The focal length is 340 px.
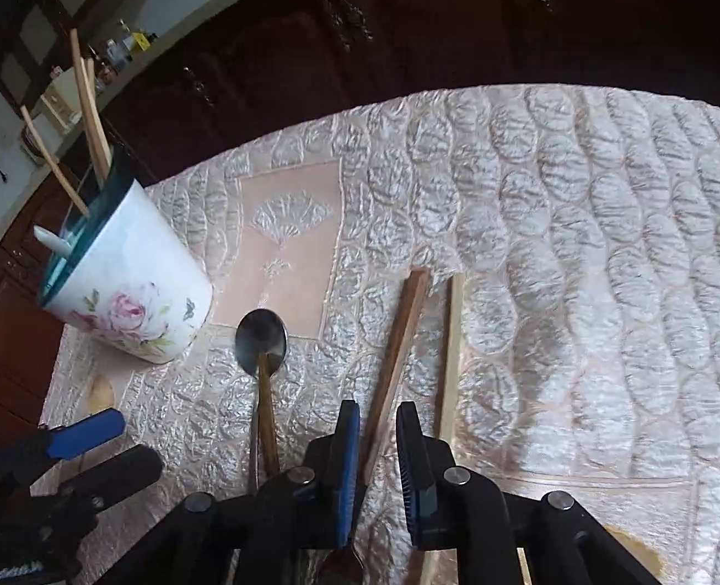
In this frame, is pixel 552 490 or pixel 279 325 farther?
pixel 279 325

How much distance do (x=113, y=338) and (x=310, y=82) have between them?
0.747 meters

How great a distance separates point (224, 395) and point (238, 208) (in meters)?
0.162

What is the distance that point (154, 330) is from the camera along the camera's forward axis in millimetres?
211

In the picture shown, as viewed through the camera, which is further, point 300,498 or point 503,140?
point 503,140

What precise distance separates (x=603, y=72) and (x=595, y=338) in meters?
0.792

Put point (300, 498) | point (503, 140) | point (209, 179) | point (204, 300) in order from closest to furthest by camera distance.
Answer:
point (300, 498)
point (503, 140)
point (204, 300)
point (209, 179)

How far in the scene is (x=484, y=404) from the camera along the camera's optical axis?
0.446ft

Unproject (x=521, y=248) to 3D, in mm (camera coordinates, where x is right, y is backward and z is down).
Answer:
(89, -171, -25)

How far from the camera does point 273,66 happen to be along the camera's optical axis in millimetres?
674

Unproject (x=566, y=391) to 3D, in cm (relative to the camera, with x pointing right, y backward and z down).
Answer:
(9.0, -12.4, 4.2)

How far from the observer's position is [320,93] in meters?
0.732

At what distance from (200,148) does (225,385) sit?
95.1cm

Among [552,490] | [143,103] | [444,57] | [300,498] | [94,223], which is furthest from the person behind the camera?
[143,103]

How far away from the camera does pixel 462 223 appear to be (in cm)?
19.3

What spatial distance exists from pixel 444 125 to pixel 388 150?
1.63 inches

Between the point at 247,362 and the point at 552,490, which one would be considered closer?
the point at 552,490

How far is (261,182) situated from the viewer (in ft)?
0.869

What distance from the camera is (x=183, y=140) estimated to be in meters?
0.867

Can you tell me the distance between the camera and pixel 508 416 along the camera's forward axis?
0.421ft

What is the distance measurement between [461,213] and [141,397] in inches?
10.84

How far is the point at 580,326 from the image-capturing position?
0.137 m

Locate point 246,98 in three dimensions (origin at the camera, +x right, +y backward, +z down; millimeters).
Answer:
(-299, -753, -514)
